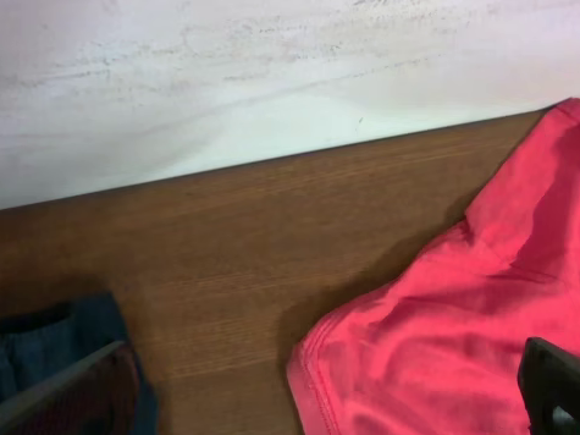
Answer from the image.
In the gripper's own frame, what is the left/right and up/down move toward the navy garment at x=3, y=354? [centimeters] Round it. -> It's 19 centimeters to the left and 9 centimeters down.
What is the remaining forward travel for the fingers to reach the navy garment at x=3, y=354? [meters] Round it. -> Looks like 0.10 meters.
